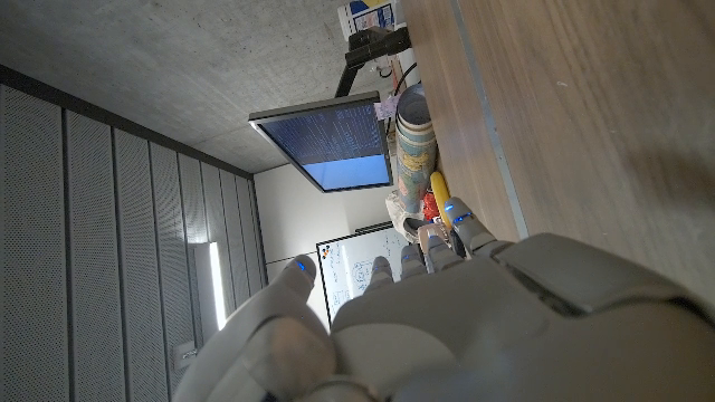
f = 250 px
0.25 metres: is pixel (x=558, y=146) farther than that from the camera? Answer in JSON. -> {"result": false}
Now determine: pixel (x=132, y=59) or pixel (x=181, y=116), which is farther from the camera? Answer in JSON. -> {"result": "pixel (x=181, y=116)"}
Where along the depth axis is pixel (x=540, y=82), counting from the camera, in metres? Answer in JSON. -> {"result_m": 0.160}
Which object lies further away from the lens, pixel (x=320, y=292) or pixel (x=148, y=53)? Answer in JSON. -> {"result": "pixel (x=320, y=292)"}
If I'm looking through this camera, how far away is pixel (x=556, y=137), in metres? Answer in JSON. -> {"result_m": 0.156}
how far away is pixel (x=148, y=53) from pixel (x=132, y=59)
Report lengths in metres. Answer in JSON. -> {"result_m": 0.083}
